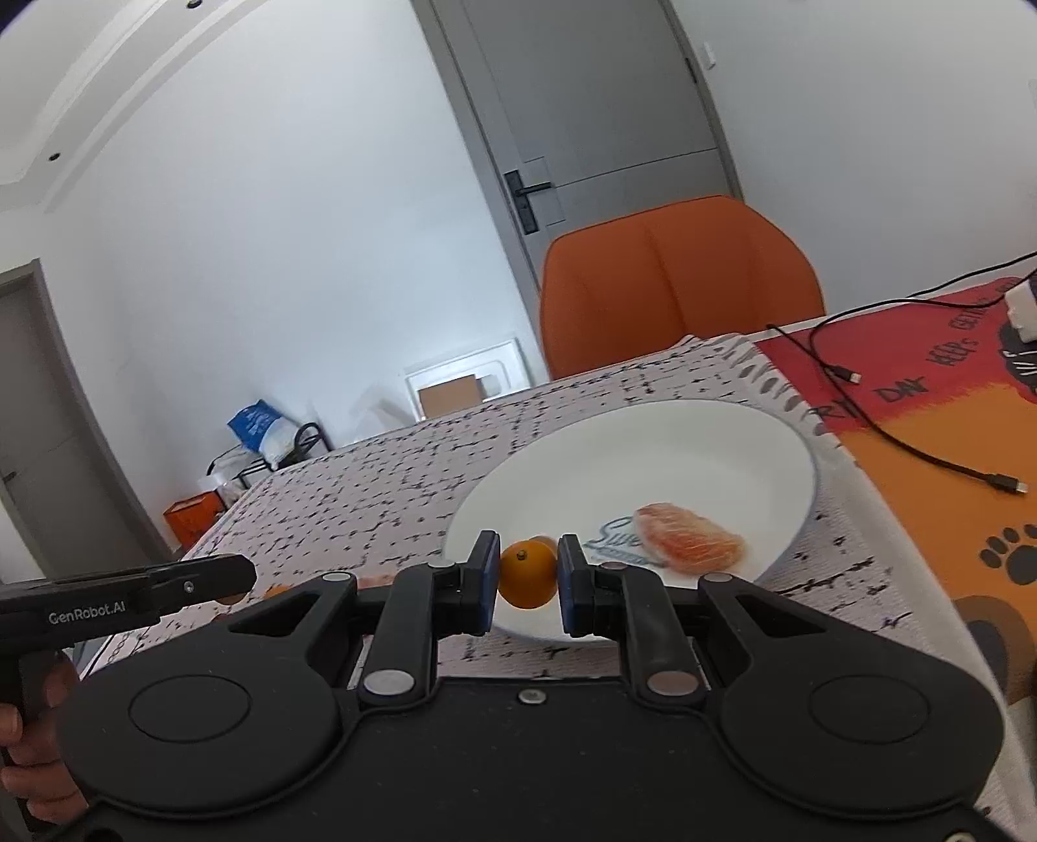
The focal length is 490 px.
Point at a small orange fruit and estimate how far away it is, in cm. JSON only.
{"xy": [527, 583], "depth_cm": 12.2}
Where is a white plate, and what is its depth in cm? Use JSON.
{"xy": [729, 463], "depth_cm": 27.5}
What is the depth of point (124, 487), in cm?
200.2
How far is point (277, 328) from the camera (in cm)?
182.1
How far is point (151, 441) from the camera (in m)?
2.098
